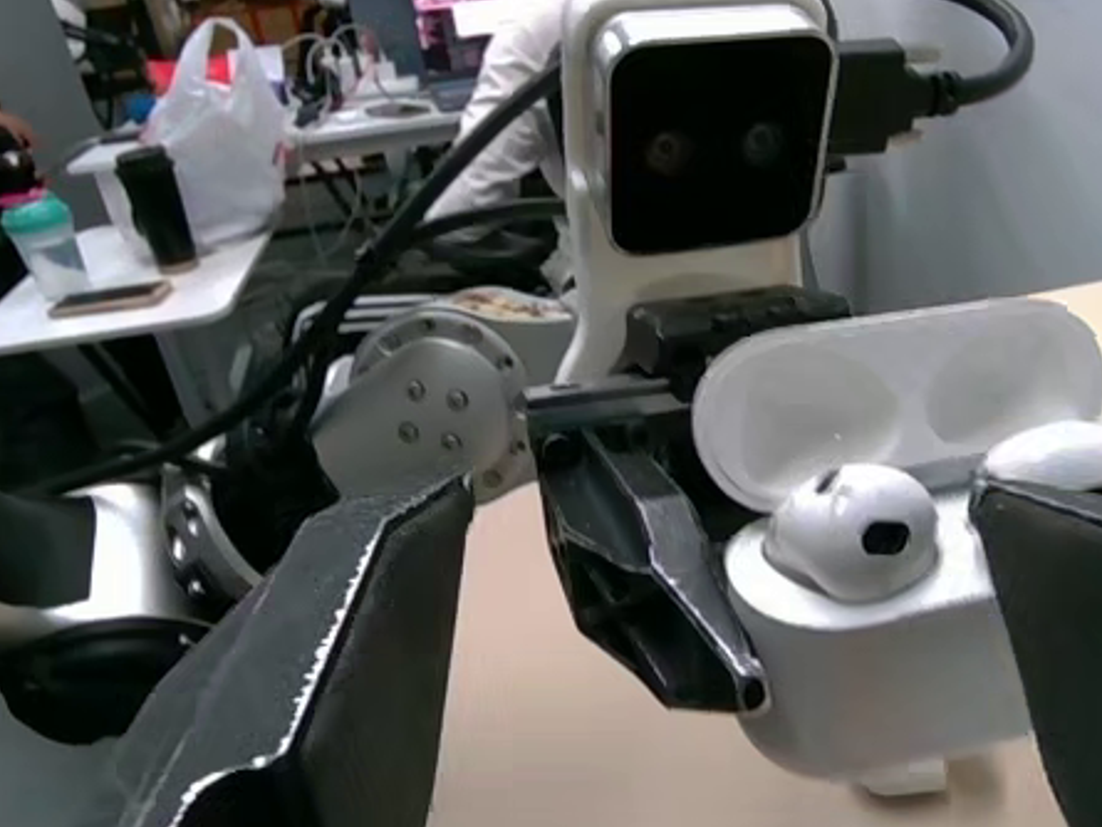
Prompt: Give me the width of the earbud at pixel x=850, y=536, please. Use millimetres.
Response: 22 mm

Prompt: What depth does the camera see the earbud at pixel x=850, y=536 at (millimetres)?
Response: 116 mm

